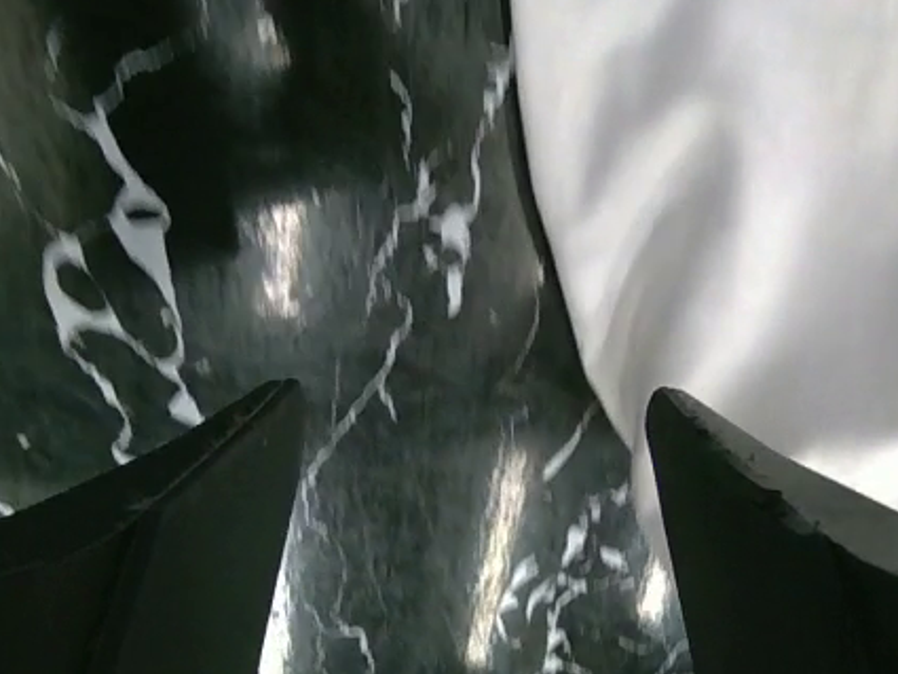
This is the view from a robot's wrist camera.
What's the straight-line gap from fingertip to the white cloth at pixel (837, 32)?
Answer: Around 10.8 centimeters
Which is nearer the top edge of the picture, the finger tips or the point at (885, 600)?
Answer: The finger tips
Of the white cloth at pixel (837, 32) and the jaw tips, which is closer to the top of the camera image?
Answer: The white cloth at pixel (837, 32)
